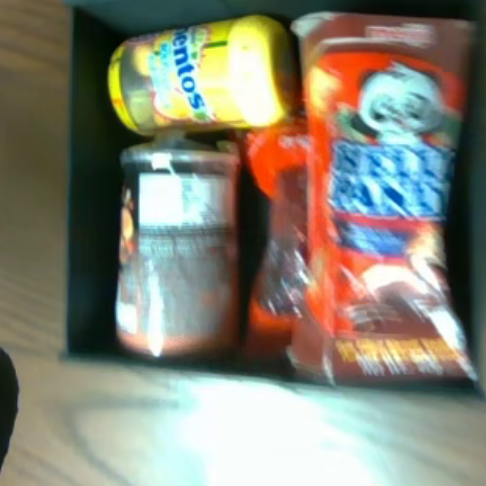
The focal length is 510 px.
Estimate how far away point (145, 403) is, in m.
0.326
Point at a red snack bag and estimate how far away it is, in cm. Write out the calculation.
Location: (380, 328)
Opposite edges: (377, 17), (384, 380)
Size in the image = √((384 - 377)² + (380 - 17)²) = 363 px
Real size ≈ 14.6 cm
Distance from the camera = focal length × real size / size in the image = 510 × 14.6 / 363 = 20.5 cm
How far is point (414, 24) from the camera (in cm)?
20.2
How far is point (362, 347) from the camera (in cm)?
19.8
